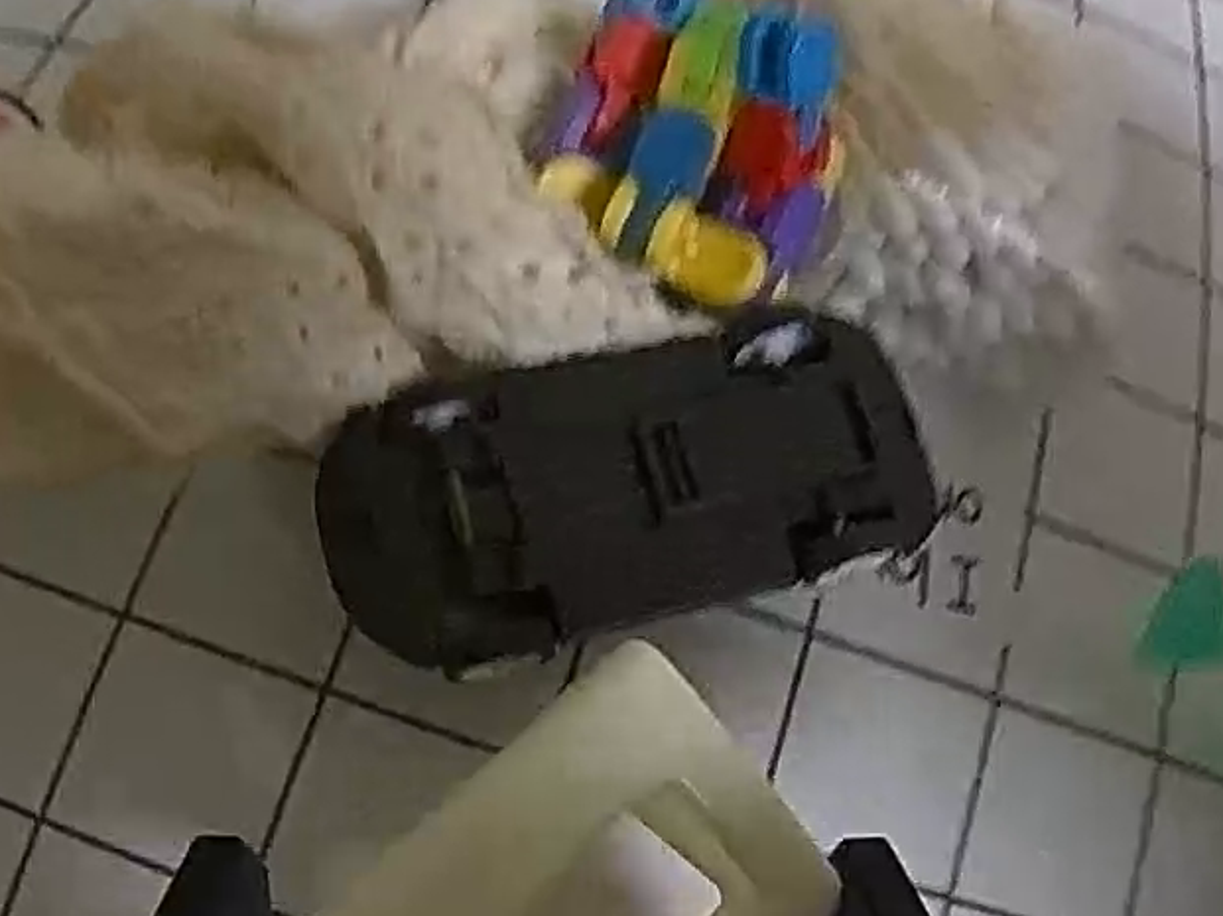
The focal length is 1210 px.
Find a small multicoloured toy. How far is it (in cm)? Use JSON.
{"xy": [694, 148], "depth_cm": 13.6}
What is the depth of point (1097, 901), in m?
0.152
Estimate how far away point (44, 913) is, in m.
0.141
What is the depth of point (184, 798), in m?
0.147
